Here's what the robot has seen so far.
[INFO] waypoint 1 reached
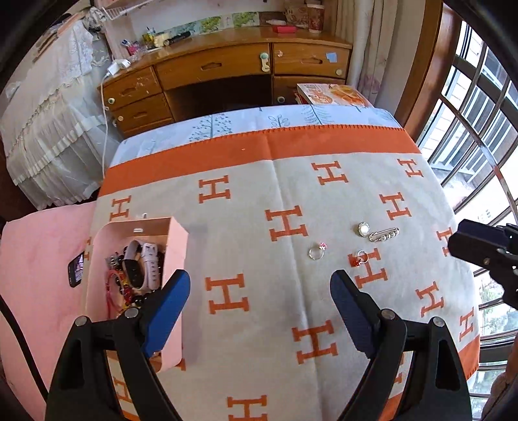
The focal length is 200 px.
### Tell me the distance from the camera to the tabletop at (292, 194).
The distance between the camera and the tabletop at (292, 194) comes out to 10.5 inches.

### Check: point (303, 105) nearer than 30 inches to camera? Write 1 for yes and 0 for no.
1

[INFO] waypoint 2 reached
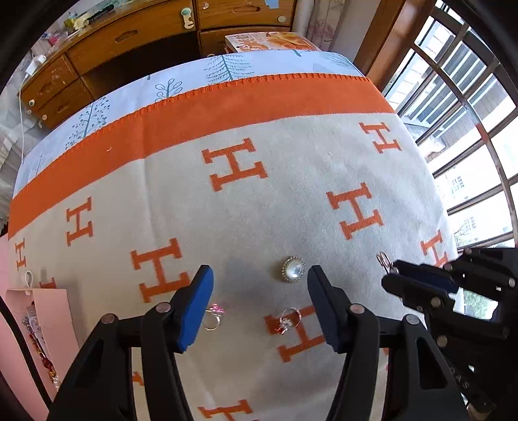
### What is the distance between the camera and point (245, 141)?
The photo places point (245, 141) at a depth of 6.8 inches.

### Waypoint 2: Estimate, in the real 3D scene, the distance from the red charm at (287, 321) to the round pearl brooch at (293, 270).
The direct distance between the red charm at (287, 321) and the round pearl brooch at (293, 270) works out to 1.6 inches.

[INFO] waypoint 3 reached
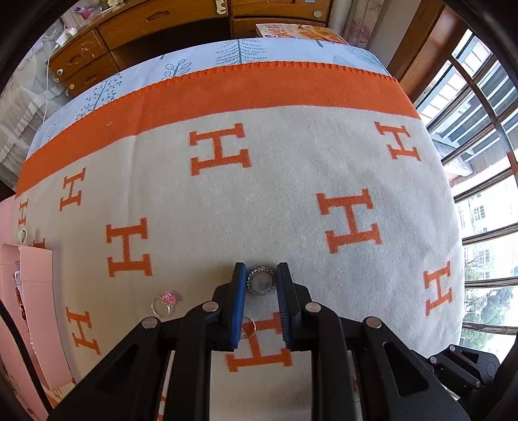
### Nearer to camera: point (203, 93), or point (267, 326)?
Comparing point (203, 93) with point (267, 326), the nearer to the camera is point (267, 326).

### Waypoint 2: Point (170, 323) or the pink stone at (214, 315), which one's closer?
The nearer to the camera, of the pink stone at (214, 315) and point (170, 323), is point (170, 323).

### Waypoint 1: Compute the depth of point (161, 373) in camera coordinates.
The z-distance from the camera to point (161, 373) is 6.7 inches.

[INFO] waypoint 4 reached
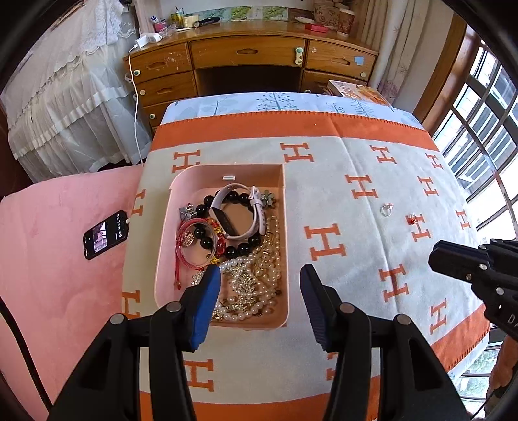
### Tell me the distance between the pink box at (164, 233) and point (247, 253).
A straight line from the pink box at (164, 233) to point (247, 253) would be 3.6 inches long.

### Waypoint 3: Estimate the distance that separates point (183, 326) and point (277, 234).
The distance from point (183, 326) to point (277, 234) is 3.4 inches.

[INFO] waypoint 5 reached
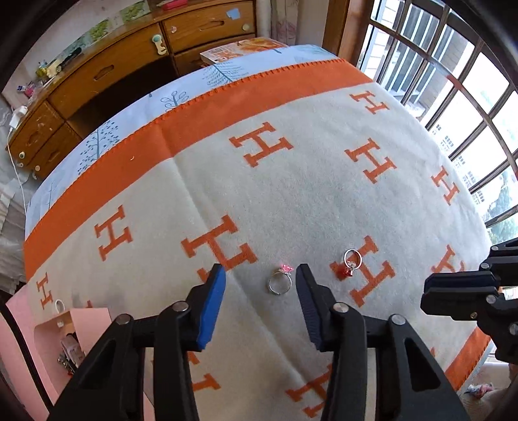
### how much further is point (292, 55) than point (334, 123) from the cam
Relative to point (334, 123), point (292, 55) is further back by 2.3 inches.

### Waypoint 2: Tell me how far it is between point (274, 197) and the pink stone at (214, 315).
Straight-line distance, point (274, 197) to the pink stone at (214, 315): 4.1 inches.

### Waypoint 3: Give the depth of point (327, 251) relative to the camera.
Looking through the camera, point (327, 251) is about 5.2 inches away.

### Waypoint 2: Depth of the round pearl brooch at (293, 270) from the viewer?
Along the camera's viewing axis, the round pearl brooch at (293, 270) is 5.7 inches out.

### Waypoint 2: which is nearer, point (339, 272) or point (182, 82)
Of the two, point (339, 272) and point (182, 82), the one nearest the camera is point (339, 272).

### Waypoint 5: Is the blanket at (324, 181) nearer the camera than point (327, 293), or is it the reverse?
Of the blanket at (324, 181) and point (327, 293), the lower depth value goes to point (327, 293).

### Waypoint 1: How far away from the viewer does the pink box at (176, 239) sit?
The pink box at (176, 239) appears at a camera distance of 8.6 inches.

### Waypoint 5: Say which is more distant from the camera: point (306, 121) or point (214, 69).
Of point (306, 121) and point (214, 69), the one with the larger depth is point (214, 69).

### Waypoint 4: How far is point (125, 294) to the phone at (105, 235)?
The vector from point (125, 294) to the phone at (105, 235) has a length of 10.7 inches.

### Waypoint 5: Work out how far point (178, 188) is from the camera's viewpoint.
The distance between the lens and point (178, 188) is 6.7 inches.

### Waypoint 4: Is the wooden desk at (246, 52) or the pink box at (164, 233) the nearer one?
Between the pink box at (164, 233) and the wooden desk at (246, 52), the nearer to the camera turns out to be the pink box.

